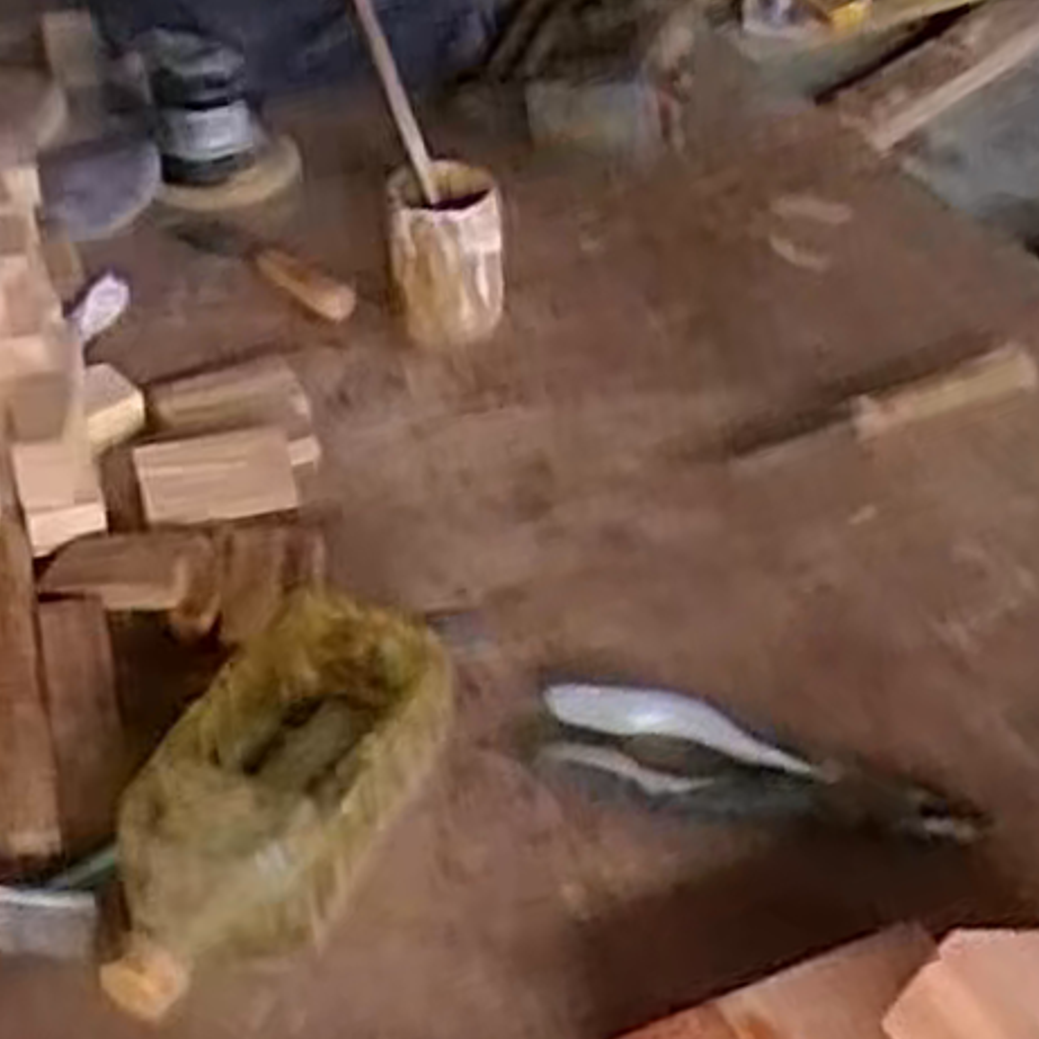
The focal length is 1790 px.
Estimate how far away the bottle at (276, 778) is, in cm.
77.9
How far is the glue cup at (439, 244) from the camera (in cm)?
108.8
